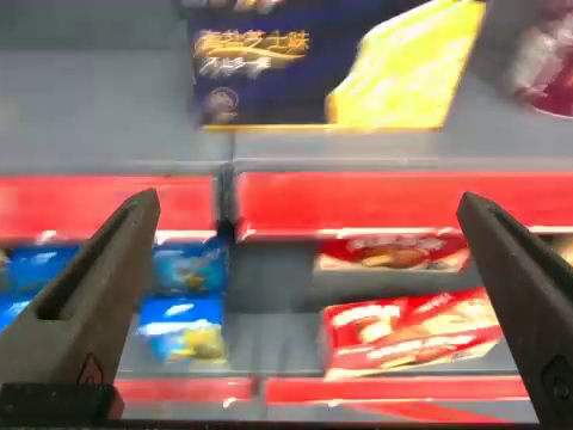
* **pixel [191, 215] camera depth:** 24.5 cm.
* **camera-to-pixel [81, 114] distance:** 26.8 cm.
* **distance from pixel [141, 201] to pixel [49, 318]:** 4.0 cm.
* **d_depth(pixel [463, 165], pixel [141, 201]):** 13.6 cm.
